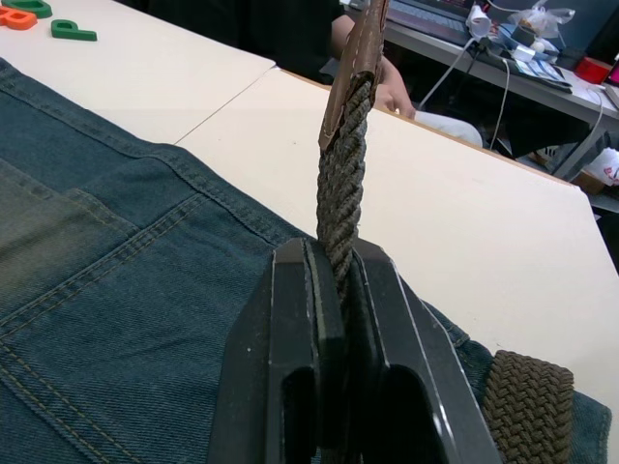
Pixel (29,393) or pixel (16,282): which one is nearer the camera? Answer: Pixel (29,393).
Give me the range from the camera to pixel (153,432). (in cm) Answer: 16.0 cm.
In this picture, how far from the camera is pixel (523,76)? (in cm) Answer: 95.9 cm.
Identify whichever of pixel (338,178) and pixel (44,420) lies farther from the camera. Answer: Pixel (44,420).
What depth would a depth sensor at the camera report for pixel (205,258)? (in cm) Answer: 23.9 cm.
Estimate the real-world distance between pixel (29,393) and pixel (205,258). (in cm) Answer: 10.9 cm.
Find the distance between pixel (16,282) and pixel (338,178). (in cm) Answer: 19.3 cm.
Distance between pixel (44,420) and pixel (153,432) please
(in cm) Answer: 4.2 cm.
